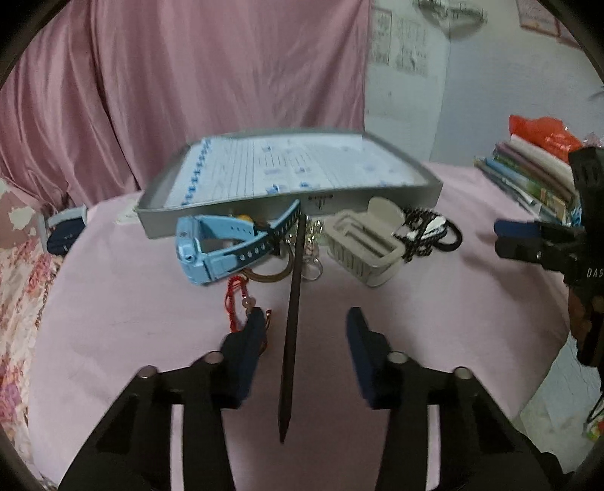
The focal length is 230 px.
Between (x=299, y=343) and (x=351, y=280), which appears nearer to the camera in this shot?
(x=299, y=343)

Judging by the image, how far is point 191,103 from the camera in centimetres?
59.3

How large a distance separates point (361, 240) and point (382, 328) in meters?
0.06

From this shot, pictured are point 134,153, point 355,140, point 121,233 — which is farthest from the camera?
point 134,153

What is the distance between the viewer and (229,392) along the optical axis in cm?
6.3

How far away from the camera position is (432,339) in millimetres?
132

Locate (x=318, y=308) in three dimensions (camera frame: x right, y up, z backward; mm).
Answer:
(10, -36, -152)

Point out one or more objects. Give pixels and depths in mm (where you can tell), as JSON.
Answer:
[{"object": "beige clip", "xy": [362, 242], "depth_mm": 159}, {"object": "brown ring", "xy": [268, 278]}, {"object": "red cord", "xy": [238, 298]}, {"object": "red bag", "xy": [544, 132]}, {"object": "light blue watch", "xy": [211, 249]}, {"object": "shallow grey tray", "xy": [352, 199], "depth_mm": 220}]

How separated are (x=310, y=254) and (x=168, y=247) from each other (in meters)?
0.13

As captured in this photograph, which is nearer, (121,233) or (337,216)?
(337,216)

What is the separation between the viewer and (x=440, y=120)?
877 millimetres

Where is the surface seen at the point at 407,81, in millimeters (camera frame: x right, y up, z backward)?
(458, 761, -731)

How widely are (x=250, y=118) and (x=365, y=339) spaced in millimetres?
798

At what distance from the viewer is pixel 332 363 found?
0.404 ft

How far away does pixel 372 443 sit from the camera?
0.09m

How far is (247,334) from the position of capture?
0.296 ft

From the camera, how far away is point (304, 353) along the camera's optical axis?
5.03 inches

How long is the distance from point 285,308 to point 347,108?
0.83m
